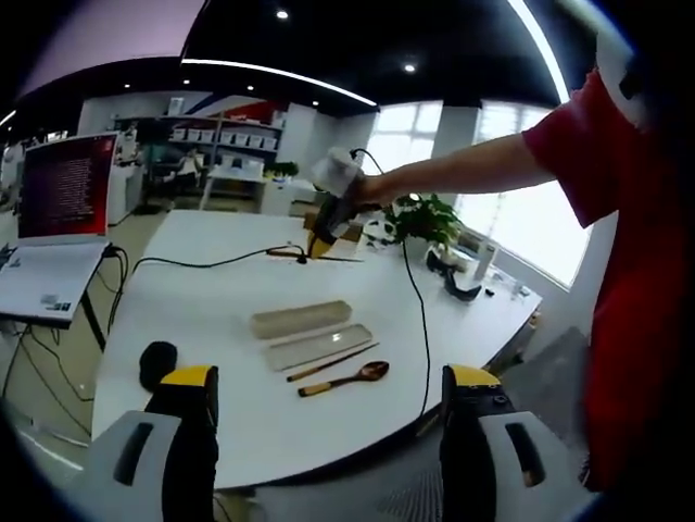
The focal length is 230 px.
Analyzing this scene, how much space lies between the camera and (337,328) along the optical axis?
1.629 feet

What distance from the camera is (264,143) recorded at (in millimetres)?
4896

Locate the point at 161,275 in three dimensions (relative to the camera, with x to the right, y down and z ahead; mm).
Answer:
(-466, 32, 466)

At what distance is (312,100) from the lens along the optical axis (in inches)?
195.67

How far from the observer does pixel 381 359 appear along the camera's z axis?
0.438 metres

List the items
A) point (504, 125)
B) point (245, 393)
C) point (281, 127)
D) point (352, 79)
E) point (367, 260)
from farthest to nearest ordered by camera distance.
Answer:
point (281, 127), point (352, 79), point (504, 125), point (367, 260), point (245, 393)

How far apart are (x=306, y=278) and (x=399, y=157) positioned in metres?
3.671

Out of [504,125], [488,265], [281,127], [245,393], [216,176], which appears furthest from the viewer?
[281,127]

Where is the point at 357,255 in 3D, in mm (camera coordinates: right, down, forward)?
(76, -37, 990)

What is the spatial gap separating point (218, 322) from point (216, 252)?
1.117ft

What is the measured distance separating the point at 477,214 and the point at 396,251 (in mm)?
1853

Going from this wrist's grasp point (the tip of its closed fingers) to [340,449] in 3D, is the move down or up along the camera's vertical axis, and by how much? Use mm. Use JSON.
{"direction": "down", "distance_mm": 205}

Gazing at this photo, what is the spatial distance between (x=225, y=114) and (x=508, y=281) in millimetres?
6231

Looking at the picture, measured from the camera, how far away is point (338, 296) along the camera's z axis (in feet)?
2.075

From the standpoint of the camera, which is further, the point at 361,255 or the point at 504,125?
the point at 504,125

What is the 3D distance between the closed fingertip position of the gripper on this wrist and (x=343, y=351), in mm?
335

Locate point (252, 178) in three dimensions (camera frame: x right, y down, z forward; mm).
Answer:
(-1240, -1196, 2938)

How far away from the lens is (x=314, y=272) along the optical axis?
72.5 centimetres

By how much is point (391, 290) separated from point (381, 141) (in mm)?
4128

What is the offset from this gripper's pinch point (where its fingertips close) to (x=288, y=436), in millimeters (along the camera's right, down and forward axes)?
(-68, 185, 119)

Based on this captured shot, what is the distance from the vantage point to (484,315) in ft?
2.448

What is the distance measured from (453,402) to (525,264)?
265.6 centimetres

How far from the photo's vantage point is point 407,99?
3283mm

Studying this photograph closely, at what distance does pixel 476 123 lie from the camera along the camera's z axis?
218.0 centimetres

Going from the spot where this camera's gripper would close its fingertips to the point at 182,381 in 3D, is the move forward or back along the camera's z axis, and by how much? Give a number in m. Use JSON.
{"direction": "back", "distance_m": 0.048}

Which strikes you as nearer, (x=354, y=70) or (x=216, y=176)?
(x=216, y=176)

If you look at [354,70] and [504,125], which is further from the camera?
[354,70]
